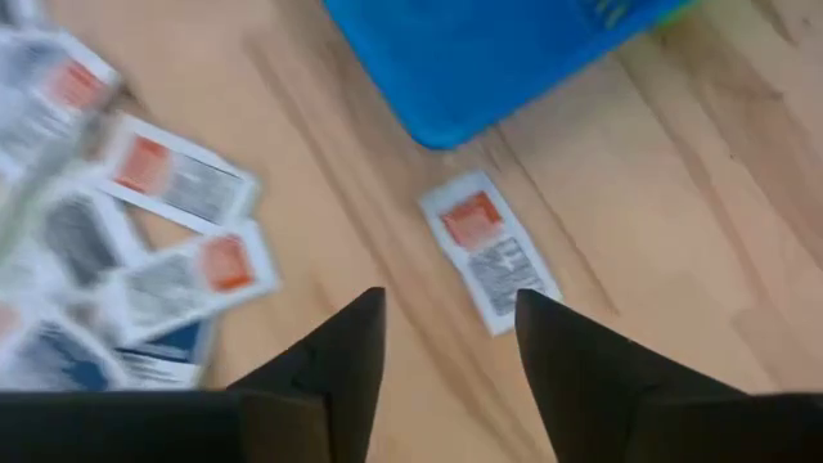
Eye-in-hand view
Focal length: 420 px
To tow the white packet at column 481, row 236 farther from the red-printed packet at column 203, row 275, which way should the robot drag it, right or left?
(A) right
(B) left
(A) right
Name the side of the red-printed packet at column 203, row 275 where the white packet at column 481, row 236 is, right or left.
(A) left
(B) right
(B) right
